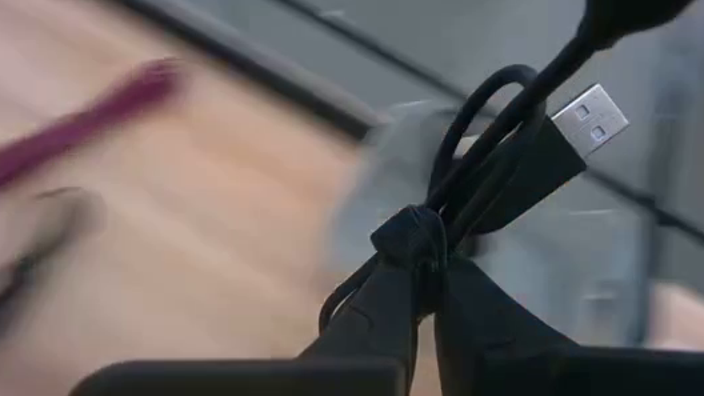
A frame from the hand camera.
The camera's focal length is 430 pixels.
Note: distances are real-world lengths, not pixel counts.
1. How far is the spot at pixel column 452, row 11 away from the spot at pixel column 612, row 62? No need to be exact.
Estimated: 32 in.
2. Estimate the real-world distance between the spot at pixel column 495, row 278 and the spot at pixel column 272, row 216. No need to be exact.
roughly 7 in
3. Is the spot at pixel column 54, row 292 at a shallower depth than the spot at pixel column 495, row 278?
yes
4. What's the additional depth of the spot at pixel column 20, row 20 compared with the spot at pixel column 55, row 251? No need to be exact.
3 in farther.
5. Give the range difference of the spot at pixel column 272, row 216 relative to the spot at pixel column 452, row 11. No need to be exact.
Just about -60 in.
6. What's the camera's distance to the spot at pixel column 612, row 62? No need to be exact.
About 76 in.
